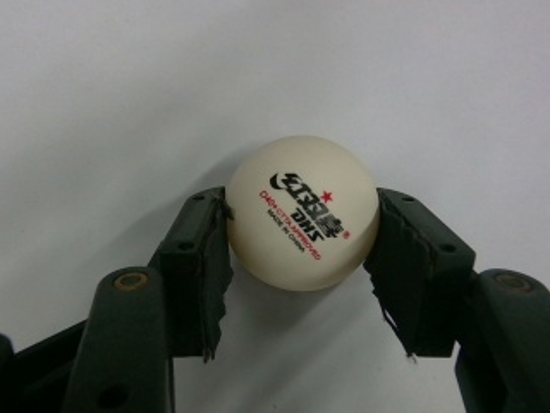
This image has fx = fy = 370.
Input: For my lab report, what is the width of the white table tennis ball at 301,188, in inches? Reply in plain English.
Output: Side to side, the width of the white table tennis ball at 301,188 is about 1.2 inches.
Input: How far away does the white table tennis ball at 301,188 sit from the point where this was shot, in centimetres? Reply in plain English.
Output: The camera is separated from the white table tennis ball at 301,188 by 7.2 centimetres.
